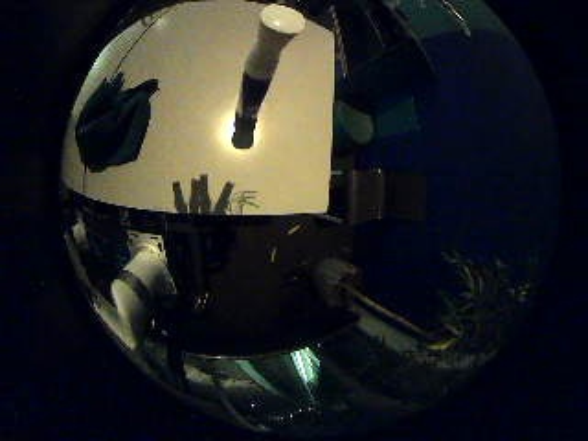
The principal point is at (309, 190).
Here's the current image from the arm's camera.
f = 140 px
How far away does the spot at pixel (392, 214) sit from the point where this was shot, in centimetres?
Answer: 112 centimetres.
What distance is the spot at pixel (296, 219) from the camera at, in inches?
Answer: 51 inches.
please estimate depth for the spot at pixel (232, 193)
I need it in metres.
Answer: 0.29 metres.
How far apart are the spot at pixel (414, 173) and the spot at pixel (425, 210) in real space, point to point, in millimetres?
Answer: 307 millimetres.
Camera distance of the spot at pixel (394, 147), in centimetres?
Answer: 111 centimetres.
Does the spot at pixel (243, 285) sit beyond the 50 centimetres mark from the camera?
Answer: Yes.
